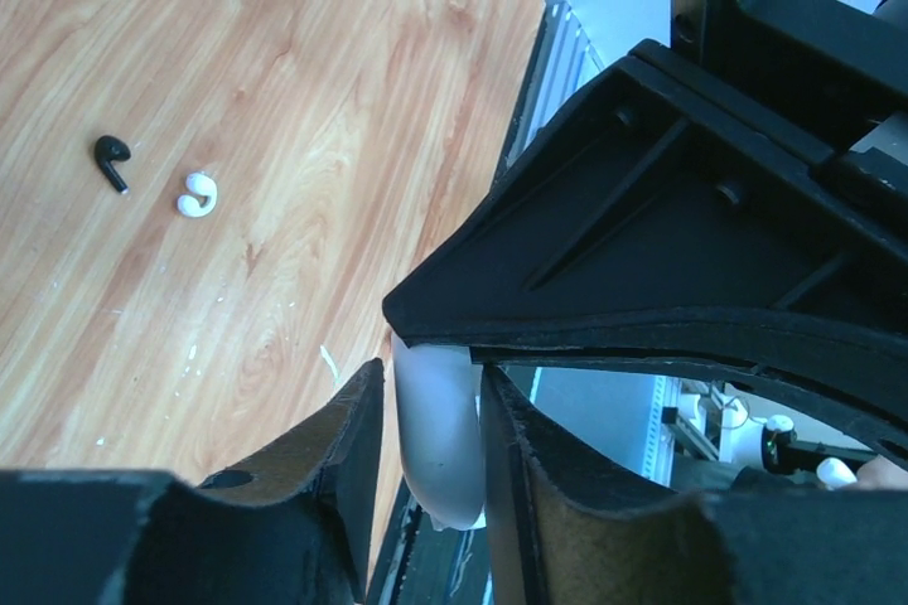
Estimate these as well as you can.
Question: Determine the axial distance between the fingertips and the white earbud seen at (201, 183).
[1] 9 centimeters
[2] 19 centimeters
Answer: 2

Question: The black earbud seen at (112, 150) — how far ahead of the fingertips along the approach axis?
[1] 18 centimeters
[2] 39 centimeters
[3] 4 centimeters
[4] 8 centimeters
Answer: 1

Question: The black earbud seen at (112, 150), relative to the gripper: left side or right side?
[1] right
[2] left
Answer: 2

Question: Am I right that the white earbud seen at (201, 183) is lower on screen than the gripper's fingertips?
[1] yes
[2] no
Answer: 2

